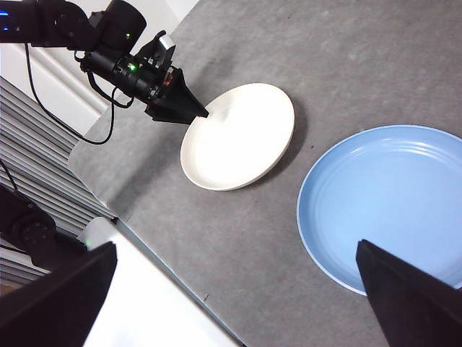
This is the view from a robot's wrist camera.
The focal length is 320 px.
> Which image direction, left or right, takes a centred tool away from the blue plate at <385, 187>? Format: JSON
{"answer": "left"}
> Which way should I slide the crop box to centre the blue plate at <385, 187>, right or left? Format: JSON
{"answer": "right"}
